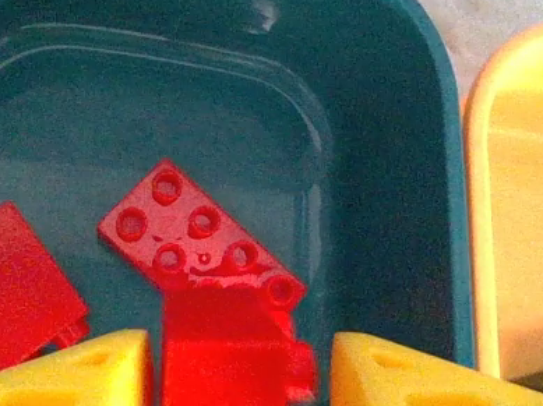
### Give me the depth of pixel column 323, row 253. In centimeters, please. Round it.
approximately 20 centimeters

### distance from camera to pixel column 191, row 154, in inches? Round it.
approximately 8 inches

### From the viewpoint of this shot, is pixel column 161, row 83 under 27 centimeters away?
yes

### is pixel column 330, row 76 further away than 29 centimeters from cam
no

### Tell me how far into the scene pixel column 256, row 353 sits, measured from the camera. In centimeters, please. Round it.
approximately 8 centimeters

